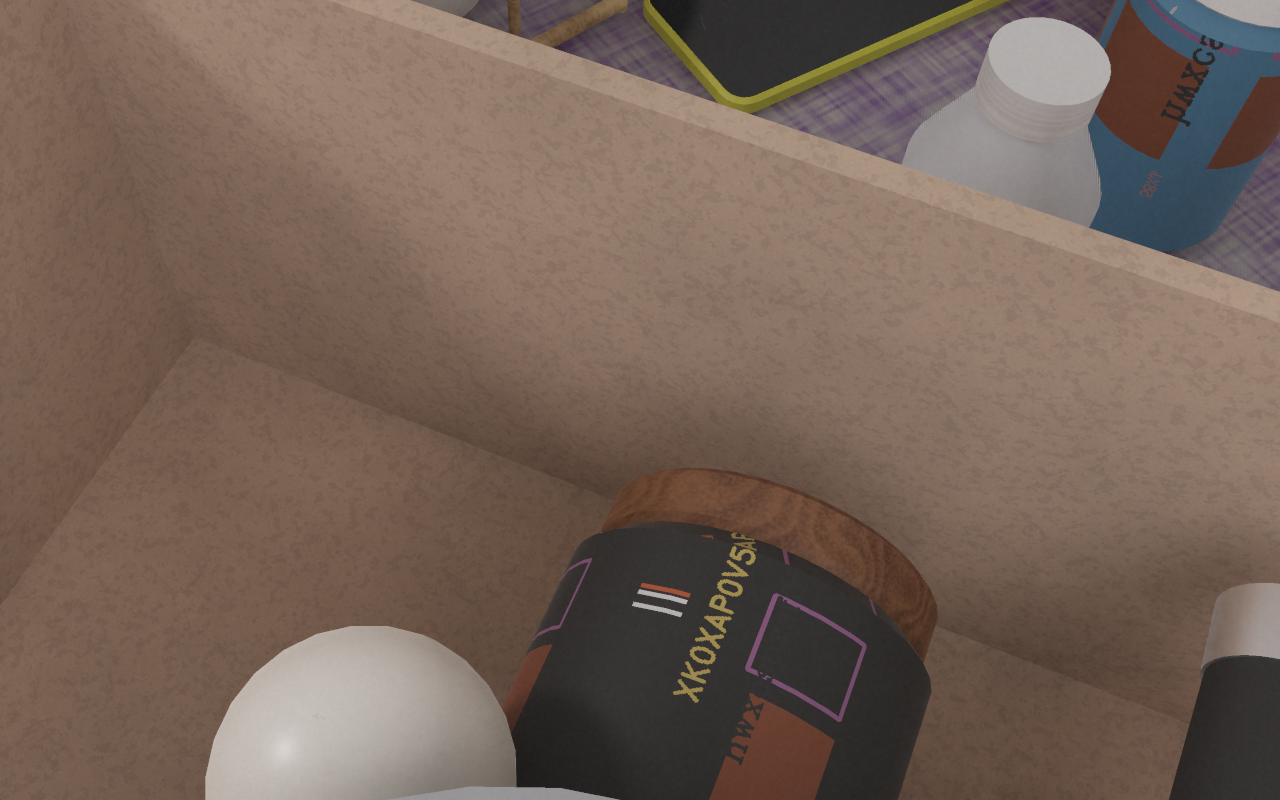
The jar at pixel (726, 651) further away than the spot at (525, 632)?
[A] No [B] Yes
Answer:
A
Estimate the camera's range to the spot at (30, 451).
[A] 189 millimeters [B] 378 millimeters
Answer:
B
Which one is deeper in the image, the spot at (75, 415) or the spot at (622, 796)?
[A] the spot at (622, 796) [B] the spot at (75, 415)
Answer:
B
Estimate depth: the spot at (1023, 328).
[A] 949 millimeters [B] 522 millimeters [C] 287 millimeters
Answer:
C
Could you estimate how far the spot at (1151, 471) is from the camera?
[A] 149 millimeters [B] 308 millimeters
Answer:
B
